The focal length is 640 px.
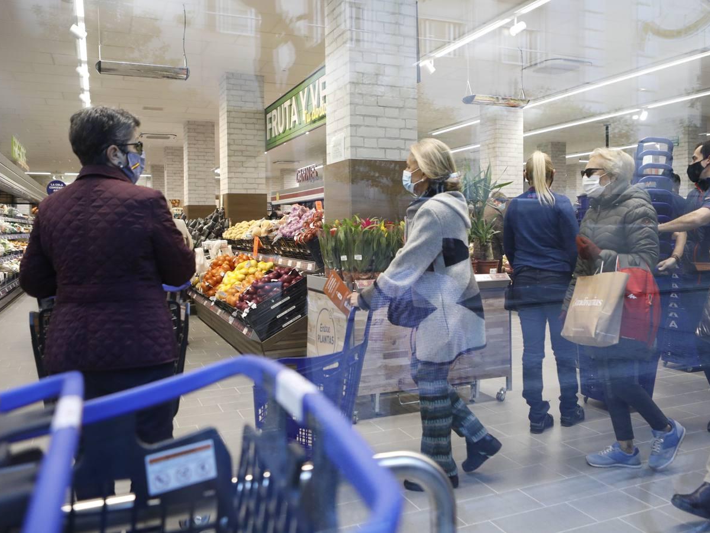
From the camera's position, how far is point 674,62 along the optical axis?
18.6 ft

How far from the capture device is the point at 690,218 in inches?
153

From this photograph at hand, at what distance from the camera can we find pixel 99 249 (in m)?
1.88

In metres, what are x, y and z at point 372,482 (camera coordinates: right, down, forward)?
(0.02, 0.19, 0.56)

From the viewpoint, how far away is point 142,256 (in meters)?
1.93

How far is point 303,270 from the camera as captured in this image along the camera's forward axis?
5460 millimetres

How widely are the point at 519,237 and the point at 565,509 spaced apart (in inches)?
60.7

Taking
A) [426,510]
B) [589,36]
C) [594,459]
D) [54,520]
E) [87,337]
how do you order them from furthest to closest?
1. [589,36]
2. [594,459]
3. [426,510]
4. [87,337]
5. [54,520]

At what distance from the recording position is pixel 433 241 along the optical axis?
2740mm

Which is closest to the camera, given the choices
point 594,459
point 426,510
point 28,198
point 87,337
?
point 87,337

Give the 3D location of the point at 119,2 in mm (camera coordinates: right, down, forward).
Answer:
(-2276, -2554, 6315)

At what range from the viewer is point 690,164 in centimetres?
444

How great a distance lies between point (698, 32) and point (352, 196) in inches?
132

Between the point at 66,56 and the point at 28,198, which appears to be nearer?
the point at 66,56

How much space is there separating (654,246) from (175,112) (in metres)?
6.49

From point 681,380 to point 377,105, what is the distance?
10.5ft

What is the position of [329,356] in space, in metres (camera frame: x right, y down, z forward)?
(-0.09, 0.31, 2.23)

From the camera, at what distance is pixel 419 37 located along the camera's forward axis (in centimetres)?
631

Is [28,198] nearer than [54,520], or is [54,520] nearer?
[54,520]

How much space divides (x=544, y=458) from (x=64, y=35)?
6.38 m

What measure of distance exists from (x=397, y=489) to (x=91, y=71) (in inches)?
303

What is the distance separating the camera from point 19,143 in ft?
33.4

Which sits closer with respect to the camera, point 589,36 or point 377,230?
point 377,230
